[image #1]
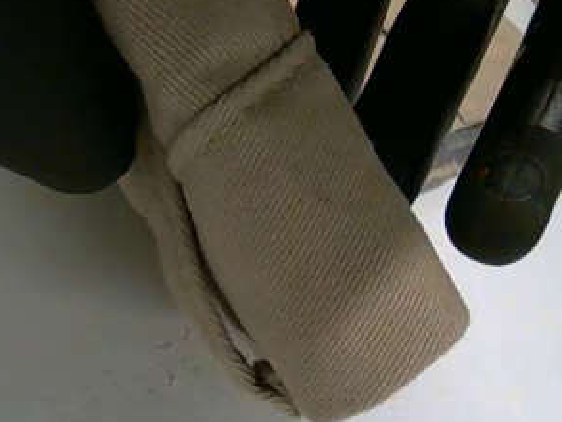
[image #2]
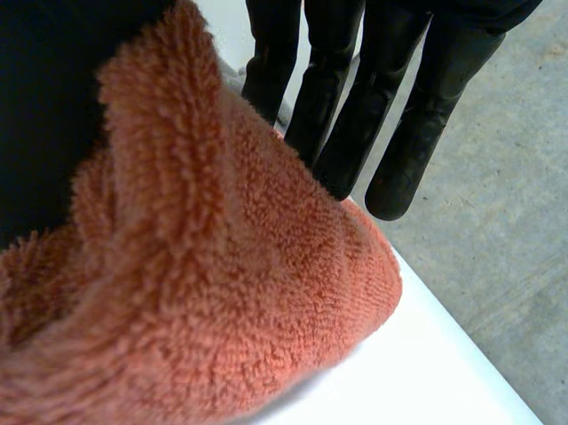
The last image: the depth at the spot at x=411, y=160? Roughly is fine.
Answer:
I'd estimate 11 cm.
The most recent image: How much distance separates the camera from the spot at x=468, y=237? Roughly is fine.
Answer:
57 cm or so.
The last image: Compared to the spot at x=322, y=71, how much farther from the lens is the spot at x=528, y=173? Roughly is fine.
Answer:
That's about 41 cm.
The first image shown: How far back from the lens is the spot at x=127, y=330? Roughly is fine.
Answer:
About 15 cm.
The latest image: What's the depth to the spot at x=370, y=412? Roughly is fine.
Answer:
I'd estimate 18 cm.
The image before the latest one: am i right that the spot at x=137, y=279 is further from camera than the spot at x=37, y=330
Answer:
Yes.
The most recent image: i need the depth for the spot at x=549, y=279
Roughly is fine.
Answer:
Depth: 49 cm.
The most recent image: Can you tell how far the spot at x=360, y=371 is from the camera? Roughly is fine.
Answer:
About 20 cm.
